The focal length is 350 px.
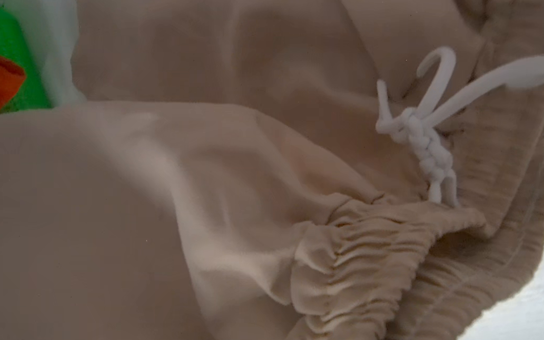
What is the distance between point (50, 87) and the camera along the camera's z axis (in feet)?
2.02

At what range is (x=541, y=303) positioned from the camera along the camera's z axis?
171 mm

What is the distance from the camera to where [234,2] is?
257 mm

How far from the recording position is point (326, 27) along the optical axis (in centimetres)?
21.9

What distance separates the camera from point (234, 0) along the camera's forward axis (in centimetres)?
25.6

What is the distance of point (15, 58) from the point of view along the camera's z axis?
60.9cm
